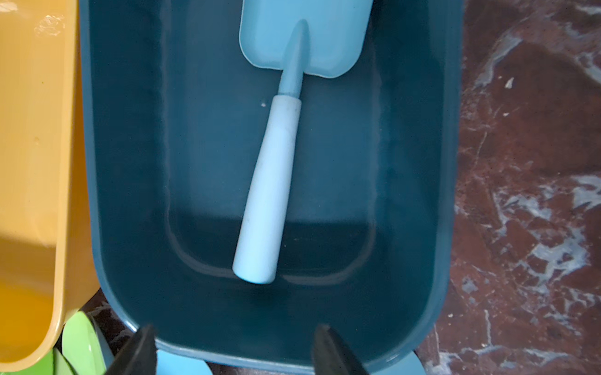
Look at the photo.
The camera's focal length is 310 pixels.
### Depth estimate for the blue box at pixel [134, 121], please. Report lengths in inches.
Around 6.6 inches.

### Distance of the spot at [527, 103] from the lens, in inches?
Its depth is about 7.8 inches.

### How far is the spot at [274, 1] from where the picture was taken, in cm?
17.4 centimetres, roughly.

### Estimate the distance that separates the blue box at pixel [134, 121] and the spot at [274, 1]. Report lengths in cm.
About 10.6 centimetres.

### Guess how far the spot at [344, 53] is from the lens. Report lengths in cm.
Estimated at 18.1 centimetres.

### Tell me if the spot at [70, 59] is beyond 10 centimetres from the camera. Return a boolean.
true

